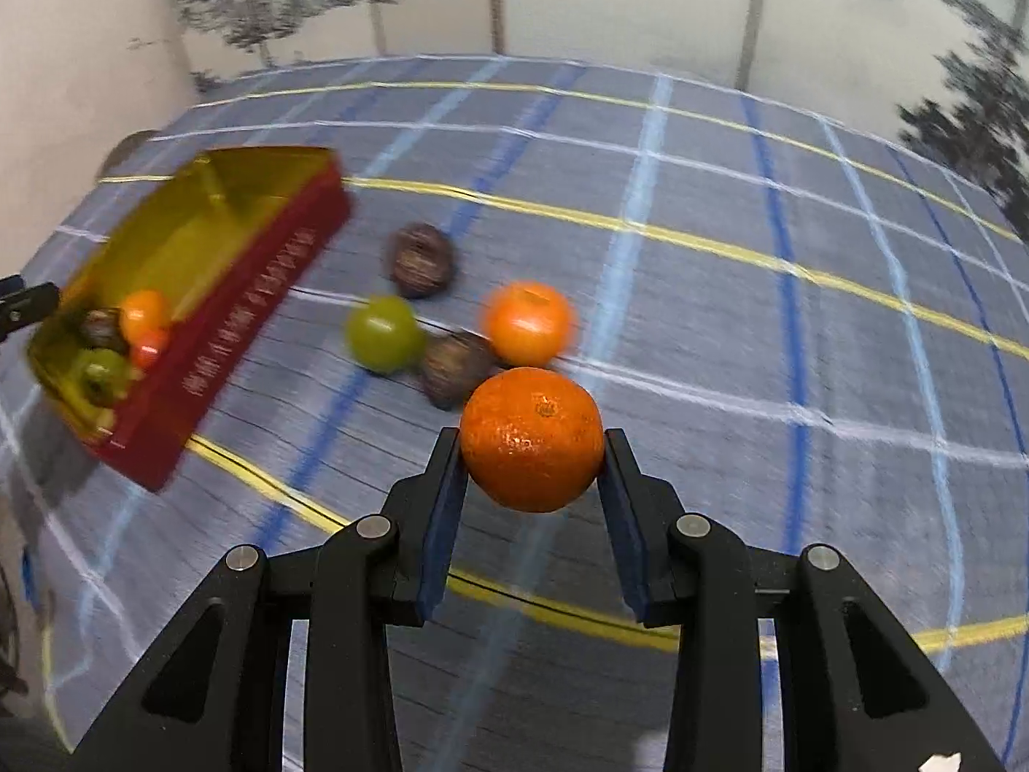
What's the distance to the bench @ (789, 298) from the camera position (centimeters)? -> Roughly 23.4 centimeters.
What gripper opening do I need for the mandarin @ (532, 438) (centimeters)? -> Around 3.5 centimeters, I'd say.
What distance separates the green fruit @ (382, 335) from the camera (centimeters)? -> Looks like 18.8 centimeters.
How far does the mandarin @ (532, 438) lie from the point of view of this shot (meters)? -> 0.101 meters.
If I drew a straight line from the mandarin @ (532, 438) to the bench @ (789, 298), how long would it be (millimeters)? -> They're about 208 millimeters apart.
